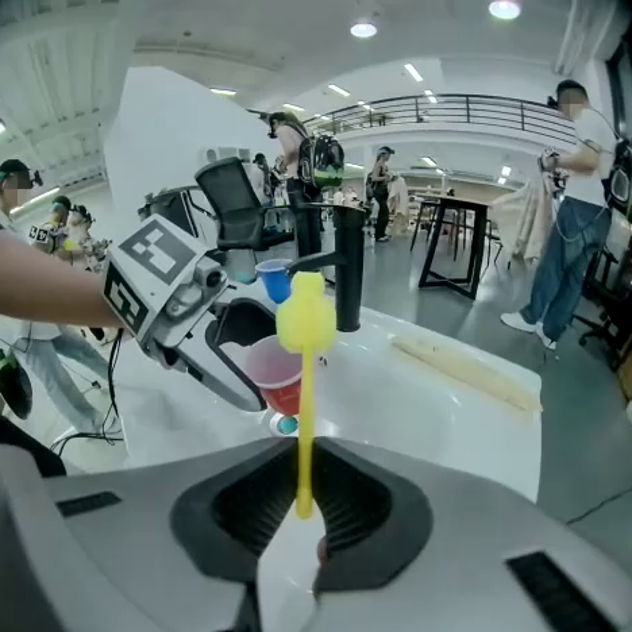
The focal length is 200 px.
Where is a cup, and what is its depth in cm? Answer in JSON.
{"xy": [272, 367], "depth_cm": 21.4}
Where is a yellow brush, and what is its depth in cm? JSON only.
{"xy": [304, 318], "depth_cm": 13.3}
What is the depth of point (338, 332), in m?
0.322
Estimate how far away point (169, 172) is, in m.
2.230
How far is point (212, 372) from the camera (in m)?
0.152
